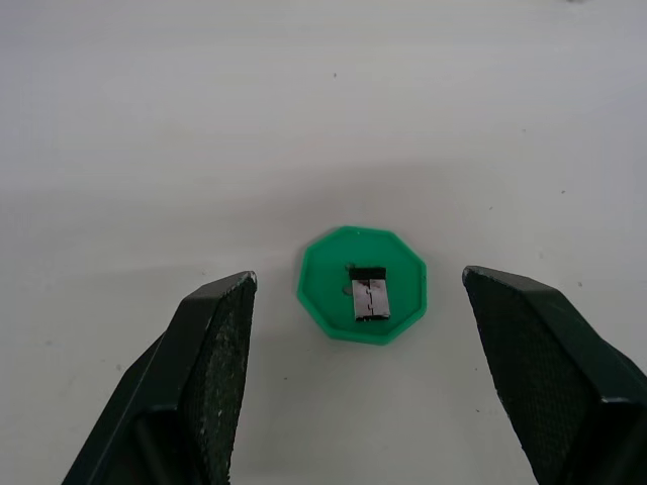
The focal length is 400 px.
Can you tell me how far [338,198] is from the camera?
6.50 inches

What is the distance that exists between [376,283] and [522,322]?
0.066 m

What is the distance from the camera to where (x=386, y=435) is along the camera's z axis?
9.8cm

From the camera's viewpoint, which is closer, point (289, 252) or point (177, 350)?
point (177, 350)

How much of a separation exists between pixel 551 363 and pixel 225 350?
0.183 ft

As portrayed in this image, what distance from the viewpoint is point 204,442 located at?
61mm

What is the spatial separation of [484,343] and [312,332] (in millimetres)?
55

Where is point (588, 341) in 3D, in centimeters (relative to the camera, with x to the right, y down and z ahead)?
(4.3, 1.6, 6.3)

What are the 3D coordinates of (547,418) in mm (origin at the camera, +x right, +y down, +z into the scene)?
(38, 29, 66)

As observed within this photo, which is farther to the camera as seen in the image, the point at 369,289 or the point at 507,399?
the point at 369,289

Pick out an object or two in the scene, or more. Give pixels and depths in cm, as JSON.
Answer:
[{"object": "green disc", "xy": [364, 284], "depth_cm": 13.6}]

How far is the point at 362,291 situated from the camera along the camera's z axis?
5.28 inches

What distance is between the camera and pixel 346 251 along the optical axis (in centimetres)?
14.7

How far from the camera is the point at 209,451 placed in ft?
0.207

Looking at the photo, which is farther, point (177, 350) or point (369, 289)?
point (369, 289)

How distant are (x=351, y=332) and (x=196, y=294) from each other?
64 millimetres

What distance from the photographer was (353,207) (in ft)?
0.533

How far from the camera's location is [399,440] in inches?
3.80
